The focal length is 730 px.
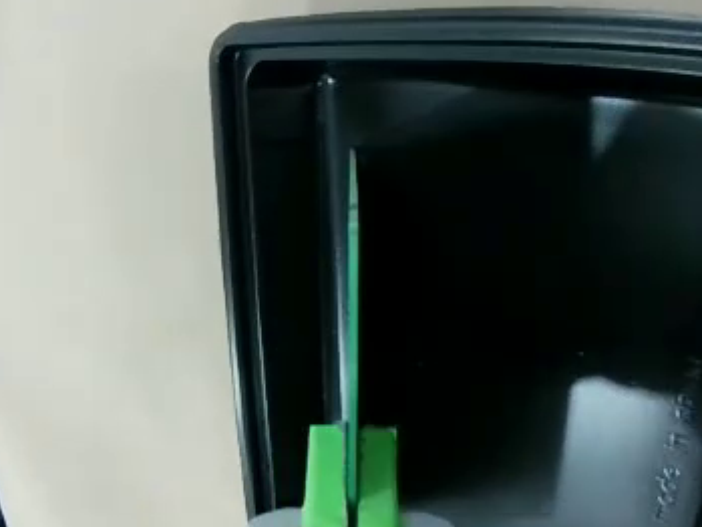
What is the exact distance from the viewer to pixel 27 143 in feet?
1.04

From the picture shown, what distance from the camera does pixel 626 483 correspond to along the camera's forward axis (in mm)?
162

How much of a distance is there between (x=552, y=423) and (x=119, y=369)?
205mm

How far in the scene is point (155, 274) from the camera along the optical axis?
268mm

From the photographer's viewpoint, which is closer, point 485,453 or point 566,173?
point 566,173

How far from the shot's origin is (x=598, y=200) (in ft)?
0.49

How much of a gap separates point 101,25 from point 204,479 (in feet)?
0.61

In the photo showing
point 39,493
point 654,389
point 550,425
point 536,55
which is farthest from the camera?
point 39,493

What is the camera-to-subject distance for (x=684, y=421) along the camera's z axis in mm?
148

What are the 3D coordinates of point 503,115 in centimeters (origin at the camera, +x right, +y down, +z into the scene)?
(3.4, -3.3, 15.7)

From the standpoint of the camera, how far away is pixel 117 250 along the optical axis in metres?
0.28

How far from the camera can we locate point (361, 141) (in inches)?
7.35

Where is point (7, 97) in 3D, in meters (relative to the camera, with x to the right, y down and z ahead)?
(-0.169, -0.082, 0.320)

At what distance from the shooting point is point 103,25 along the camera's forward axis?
25.2cm

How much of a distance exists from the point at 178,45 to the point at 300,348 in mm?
108

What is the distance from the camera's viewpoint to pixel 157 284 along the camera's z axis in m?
0.27

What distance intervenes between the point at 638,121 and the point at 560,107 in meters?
0.02

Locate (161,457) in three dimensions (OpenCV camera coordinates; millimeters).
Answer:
(-84, 86, 304)

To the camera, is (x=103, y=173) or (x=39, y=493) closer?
(x=103, y=173)

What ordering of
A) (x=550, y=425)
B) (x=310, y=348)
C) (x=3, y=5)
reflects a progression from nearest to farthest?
(x=550, y=425)
(x=310, y=348)
(x=3, y=5)

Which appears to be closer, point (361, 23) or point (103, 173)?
point (361, 23)

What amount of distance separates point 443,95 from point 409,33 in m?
0.03

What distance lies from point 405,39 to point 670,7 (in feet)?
0.18
